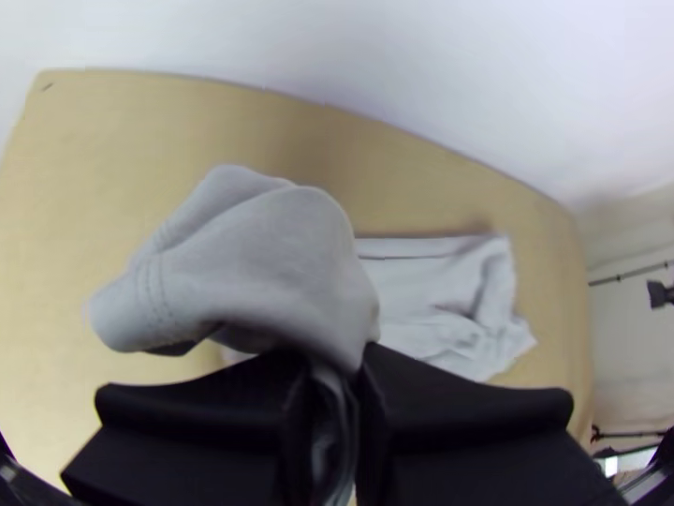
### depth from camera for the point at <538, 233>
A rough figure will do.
60 centimeters

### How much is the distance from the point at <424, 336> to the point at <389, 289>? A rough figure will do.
7 centimeters

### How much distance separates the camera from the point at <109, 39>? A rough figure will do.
21 centimeters

